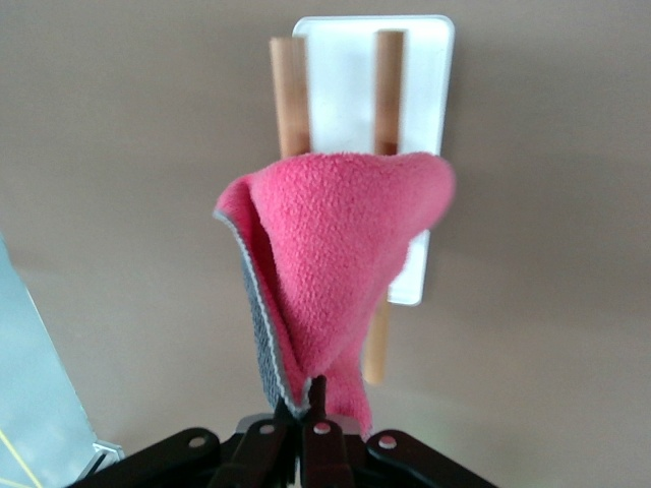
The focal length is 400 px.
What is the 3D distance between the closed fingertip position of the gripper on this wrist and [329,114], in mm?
215

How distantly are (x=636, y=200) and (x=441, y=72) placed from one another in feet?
0.57

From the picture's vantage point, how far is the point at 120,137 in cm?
36.3

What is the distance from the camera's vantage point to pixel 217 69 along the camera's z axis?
306 mm

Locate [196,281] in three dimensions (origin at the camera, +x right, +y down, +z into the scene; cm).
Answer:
(-14.9, 3.7, 44.4)

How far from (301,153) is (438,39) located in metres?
0.14

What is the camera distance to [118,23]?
305 millimetres

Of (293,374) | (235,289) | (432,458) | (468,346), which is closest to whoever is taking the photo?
(432,458)

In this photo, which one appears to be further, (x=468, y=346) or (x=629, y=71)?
(x=468, y=346)

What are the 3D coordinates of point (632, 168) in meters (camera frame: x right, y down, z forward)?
(0.215, -0.057, 0.276)

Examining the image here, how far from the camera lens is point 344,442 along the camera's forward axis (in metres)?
0.11

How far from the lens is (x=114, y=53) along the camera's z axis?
1.046 feet

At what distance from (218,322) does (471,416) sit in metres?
0.32

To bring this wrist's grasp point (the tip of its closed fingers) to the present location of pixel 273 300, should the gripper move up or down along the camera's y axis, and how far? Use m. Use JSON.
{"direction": "up", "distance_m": 0.043}

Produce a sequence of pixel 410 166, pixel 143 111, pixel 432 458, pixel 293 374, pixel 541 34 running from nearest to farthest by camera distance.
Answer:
pixel 432 458 → pixel 293 374 → pixel 410 166 → pixel 541 34 → pixel 143 111

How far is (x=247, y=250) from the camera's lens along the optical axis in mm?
143

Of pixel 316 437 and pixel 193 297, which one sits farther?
pixel 193 297

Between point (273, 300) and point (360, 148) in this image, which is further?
point (360, 148)

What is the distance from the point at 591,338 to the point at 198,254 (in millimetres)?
395

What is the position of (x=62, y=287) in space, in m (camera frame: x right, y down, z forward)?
(-0.348, 0.051, 0.512)

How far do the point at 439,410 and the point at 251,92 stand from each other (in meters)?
0.41

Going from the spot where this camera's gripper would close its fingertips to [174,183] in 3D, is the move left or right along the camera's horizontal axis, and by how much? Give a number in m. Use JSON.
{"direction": "left", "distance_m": 0.137}

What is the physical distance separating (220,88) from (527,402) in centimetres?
44.1

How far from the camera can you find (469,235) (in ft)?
1.10

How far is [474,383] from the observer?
433 mm

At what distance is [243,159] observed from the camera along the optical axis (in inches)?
13.60

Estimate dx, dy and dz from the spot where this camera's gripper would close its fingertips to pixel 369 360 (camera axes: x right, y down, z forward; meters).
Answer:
(0.041, 0.021, 0.127)
